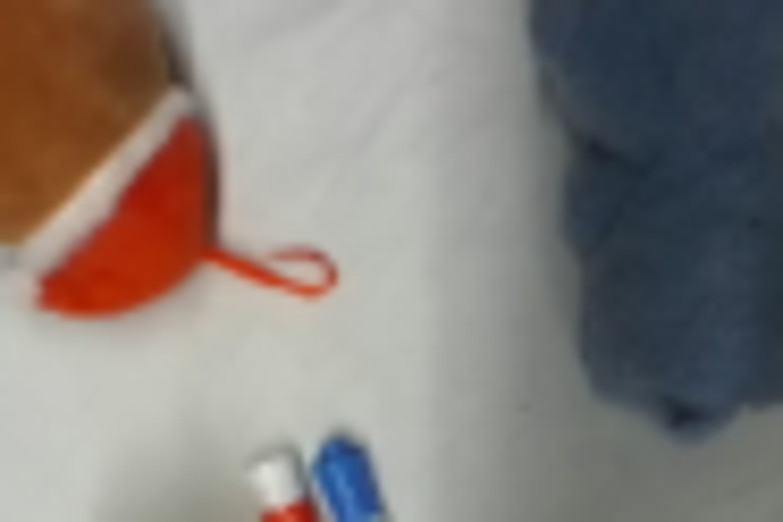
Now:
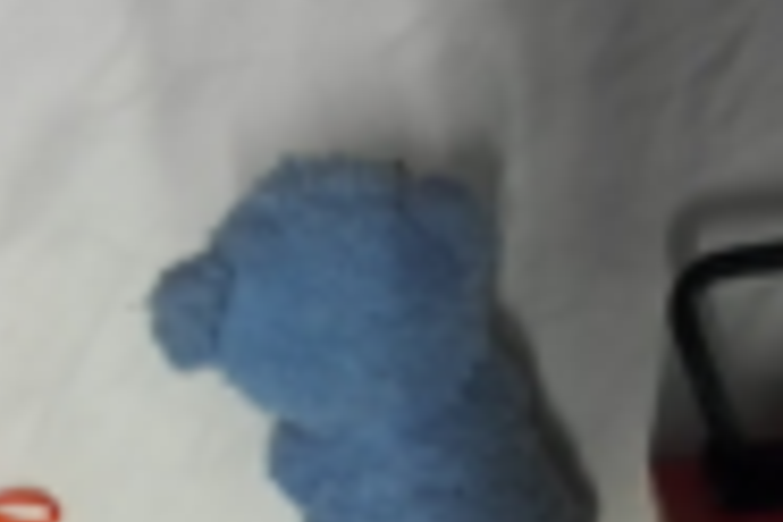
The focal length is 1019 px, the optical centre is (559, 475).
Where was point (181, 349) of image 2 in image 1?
[547, 32]
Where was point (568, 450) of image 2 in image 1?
out of view
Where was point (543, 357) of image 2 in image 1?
out of view
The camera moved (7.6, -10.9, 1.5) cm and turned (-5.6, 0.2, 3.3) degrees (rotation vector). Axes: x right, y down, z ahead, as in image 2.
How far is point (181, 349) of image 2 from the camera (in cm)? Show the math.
In image 1: (547, 32)
Lens distortion: small
Corrected for the turn = (547, 32) rotated by (5.6, -0.2, -3.3) degrees = (513, -90)
Parallax in y = -90 - 349 = -439 px
Pixels from centre = -90 - 475 = -565 px
Depth = (focal length * move down - pixels from centre * move ahead) / parallax = (1019 * (-10.9) - (-565) * 1.5) / (-439) = (-11107.1 - (-847.5)) / (-439) = -10259.6 / (-439) = 23.4 cm
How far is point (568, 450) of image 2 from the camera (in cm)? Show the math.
In image 1: out of view, so can't triangulate
Depth by eye ≈ 31.4 cm
